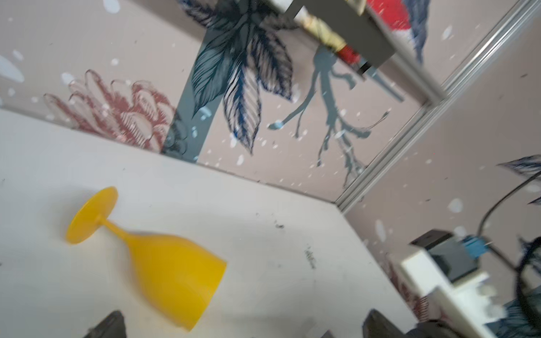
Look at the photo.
Give me the depth of the point at 106,126. Reply in plain English.
About 46.1 centimeters from the camera.
Give me the depth of the point at 109,210. Reply in plain English.
About 29.1 centimeters from the camera.
Give me the depth of the point at 131,105. Reply in plain English.
About 46.3 centimeters from the camera.
Give me the depth of the point at 103,299. Reply in plain English.
About 24.4 centimeters from the camera.
Give me the depth of the point at 228,224. Reply in plain English.
About 46.3 centimeters from the camera.
